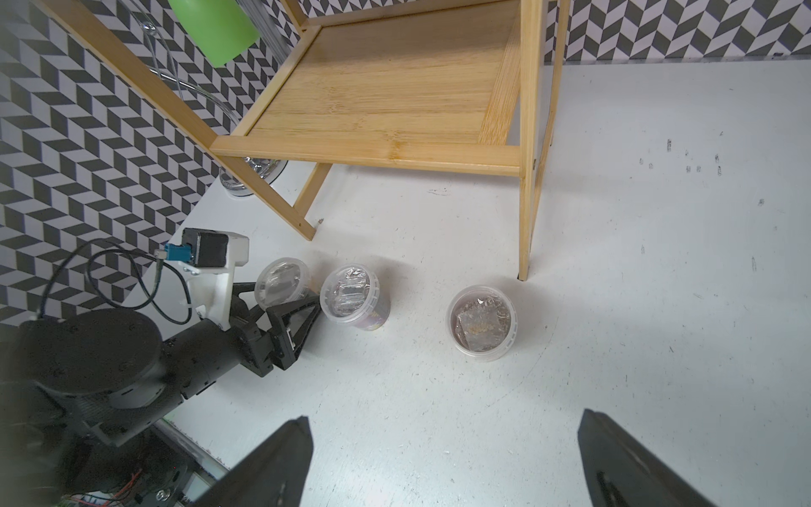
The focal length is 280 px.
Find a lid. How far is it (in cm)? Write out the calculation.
Pixel: (283, 280)
Opposite edges: (254, 289), (309, 272)
Apparent span = sqrt((309 - 254)**2 + (289 - 272)**2) = 58 px
Physical span ~ 7.1 cm
Distance = focal length * physical span / apparent span = 280 * 7.1 / 58 = 34.3 cm
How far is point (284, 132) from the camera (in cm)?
28.8
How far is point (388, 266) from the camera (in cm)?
39.2
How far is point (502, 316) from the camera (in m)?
0.269
